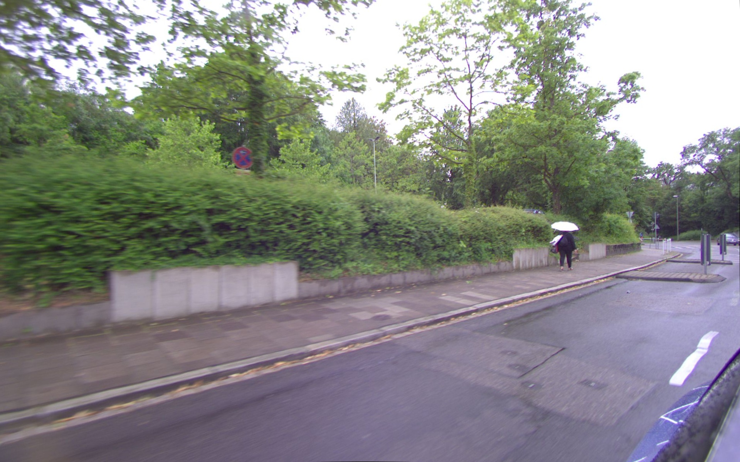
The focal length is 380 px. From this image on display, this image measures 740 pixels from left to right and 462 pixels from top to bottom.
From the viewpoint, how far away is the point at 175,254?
6.26 meters

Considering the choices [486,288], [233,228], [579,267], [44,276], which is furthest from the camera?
[579,267]

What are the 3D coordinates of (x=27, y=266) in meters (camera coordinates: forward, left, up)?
(4.93, 4.35, -0.49)

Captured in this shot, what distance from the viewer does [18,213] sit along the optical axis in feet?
16.1

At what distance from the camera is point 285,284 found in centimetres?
712

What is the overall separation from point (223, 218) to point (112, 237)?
5.27ft

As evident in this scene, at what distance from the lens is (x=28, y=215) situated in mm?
4887

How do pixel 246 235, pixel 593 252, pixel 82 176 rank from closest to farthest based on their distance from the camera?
pixel 82 176 → pixel 246 235 → pixel 593 252

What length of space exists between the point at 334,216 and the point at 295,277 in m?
1.51

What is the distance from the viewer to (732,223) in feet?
238

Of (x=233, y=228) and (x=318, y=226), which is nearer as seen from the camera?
(x=233, y=228)

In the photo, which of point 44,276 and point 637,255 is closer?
point 44,276

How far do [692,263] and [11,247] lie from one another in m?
23.3

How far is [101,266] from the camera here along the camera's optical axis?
212 inches

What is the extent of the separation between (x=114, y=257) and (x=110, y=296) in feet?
1.83

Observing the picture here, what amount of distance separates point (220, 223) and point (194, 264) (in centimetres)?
100

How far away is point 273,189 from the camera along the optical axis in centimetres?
731

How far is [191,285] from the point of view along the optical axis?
5.98 metres

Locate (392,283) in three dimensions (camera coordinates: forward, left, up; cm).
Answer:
(899, -65, -128)

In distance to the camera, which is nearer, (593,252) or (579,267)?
(579,267)

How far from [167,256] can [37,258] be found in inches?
59.9

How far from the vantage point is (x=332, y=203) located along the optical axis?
7982mm

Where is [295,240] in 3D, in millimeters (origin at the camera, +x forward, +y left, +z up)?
(7541, 1373, -259)
